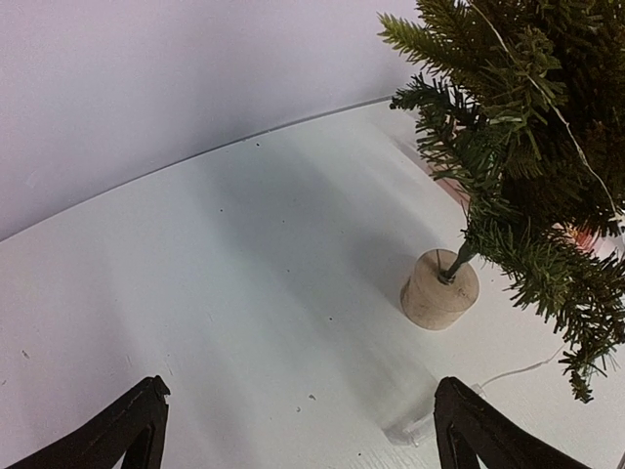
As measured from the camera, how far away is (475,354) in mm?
309

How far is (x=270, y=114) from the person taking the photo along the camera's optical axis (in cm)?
53.0

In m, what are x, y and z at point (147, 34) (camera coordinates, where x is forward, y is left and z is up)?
(0.325, 0.188, 0.235)

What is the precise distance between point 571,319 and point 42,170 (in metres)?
0.557

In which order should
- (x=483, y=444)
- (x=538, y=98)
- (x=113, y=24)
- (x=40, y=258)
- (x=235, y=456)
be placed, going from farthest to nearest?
(x=40, y=258) → (x=113, y=24) → (x=235, y=456) → (x=538, y=98) → (x=483, y=444)

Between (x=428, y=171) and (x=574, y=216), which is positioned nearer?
(x=574, y=216)

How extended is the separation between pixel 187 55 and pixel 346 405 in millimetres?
444

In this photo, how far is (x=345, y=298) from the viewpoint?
347 mm

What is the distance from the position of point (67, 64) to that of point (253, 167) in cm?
28.9

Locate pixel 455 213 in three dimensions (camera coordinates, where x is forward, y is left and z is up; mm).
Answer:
(436, -215, 22)

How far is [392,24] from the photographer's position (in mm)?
128

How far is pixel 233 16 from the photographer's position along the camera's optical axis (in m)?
0.371

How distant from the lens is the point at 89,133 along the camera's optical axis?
365 mm

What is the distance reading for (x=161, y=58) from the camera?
0.358 metres

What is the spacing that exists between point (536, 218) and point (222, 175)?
39.0cm

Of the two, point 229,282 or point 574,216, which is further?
point 229,282

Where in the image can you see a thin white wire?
(513, 372)

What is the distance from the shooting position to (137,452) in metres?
0.075
